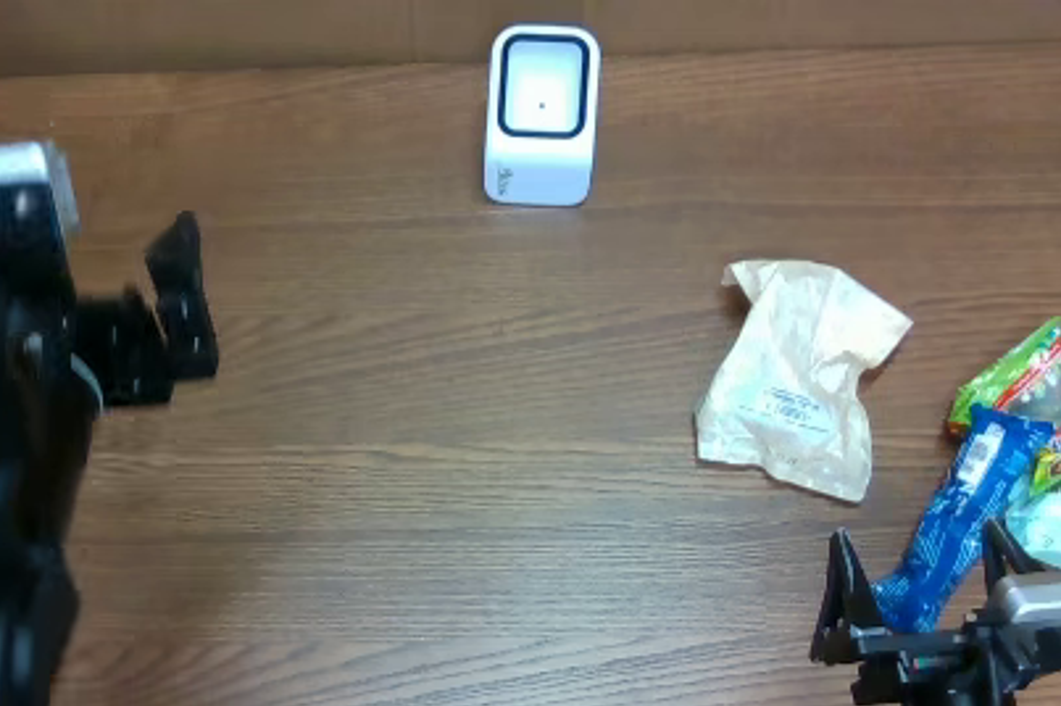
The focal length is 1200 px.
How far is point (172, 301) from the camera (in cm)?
57.1
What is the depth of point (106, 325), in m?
0.549
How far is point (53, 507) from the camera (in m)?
0.499
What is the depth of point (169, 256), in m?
0.560
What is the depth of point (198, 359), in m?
0.593
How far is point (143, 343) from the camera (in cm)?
55.8
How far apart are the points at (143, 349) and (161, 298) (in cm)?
2.8
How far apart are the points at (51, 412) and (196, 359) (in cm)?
9.4
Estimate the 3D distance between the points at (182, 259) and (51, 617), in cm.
18.2
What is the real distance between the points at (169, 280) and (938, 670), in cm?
46.7
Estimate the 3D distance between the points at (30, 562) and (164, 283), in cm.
15.5
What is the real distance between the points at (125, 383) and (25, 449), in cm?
11.1
